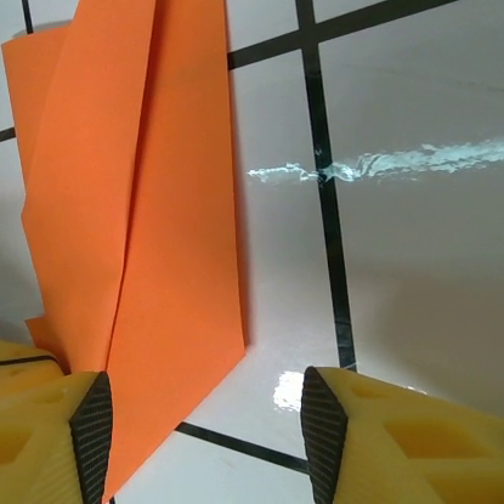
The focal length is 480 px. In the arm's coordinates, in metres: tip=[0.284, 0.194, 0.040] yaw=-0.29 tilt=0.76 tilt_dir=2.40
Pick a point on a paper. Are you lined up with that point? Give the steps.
Paper: at (130, 230)
Where the gripper would land if lowered vertically: (288, 344)
Offset right in the picture ≈ -0.052 m
Offset up in the picture ≈ 0.023 m
Picture right, in the arm's axes = (cos(yaw), sin(yaw)) = (cos(-0.29), sin(-0.29)) = (0.958, -0.286)
Picture up, in the arm's axes = (-sin(yaw), cos(yaw)) = (0.286, 0.958)
Move = offset right × picture right + offset up × picture up = -0.052 × (0.958, -0.286) + 0.023 × (0.286, 0.958) = (-0.043, 0.037) m
New position = tip + move = (0.284, 0.194) + (-0.043, 0.037) = (0.241, 0.231) m
Length of the move = √((-0.043)² + 0.037²) = 0.057 m
Lined up (within 0.02 m)? 0.057 ≥ 0.02, so no
